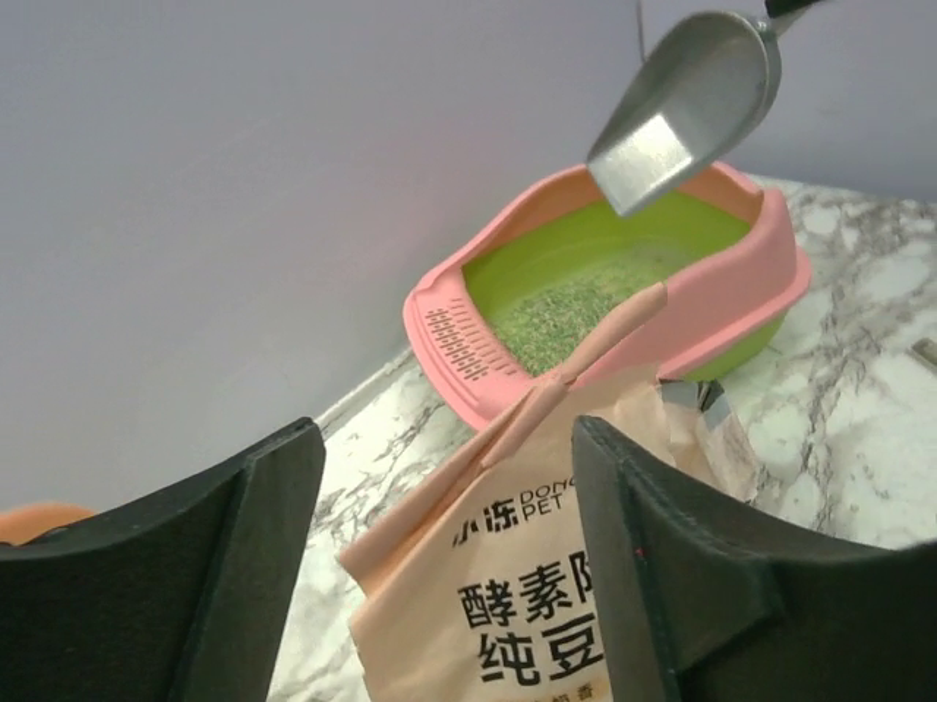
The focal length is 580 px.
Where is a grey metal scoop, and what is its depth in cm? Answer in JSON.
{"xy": [704, 88], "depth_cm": 33.5}
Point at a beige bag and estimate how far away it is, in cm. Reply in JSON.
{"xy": [476, 613], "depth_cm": 25.1}
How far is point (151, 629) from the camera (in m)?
0.07
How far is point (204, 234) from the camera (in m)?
0.51
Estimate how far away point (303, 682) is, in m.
0.45
